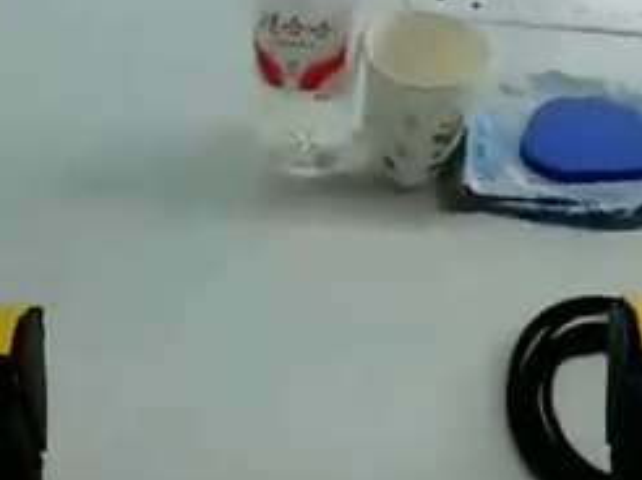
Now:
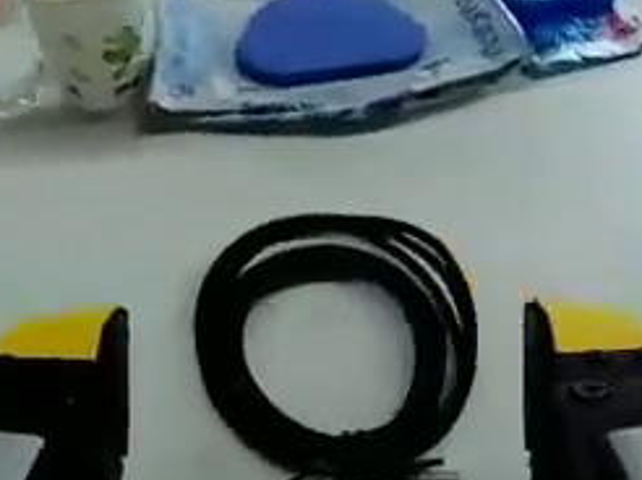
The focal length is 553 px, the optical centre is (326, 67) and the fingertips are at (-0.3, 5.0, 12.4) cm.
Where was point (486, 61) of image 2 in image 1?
out of view
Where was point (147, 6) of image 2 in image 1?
[475, 98]
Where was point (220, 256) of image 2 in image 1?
[531, 326]
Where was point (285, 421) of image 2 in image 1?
[585, 465]
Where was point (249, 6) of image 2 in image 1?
[527, 103]
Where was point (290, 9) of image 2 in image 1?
[563, 111]
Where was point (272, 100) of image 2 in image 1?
[558, 193]
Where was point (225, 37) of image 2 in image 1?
[510, 130]
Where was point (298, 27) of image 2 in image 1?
[572, 129]
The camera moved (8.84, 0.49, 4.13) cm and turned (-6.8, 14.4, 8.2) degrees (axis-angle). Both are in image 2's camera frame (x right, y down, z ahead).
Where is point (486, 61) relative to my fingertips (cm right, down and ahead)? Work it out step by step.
Same point in image 1: out of view, so can't triangulate
Depth: about 30.6 cm
Right of the camera: about 9.1 cm
Down from the camera: about -0.4 cm
Offset = (right, down, depth) - fingertips = (9.1, -0.4, 30.6) - (-0.3, 5.0, 12.4) = (9.4, -5.4, 18.2) cm
Is that point where the fingertips would close? no
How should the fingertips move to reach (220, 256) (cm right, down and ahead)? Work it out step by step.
Same point in image 1: (531, 326)
Lens distortion: too large to triangulate
Depth: about 20.6 cm
Right of the camera: about -4.2 cm
Down from the camera: about 7.5 cm
Offset = (right, down, depth) - fingertips = (-4.2, 7.5, 20.6) - (-0.3, 5.0, 12.4) = (-3.9, 2.5, 8.2) cm
Is that point where the fingertips would close? no
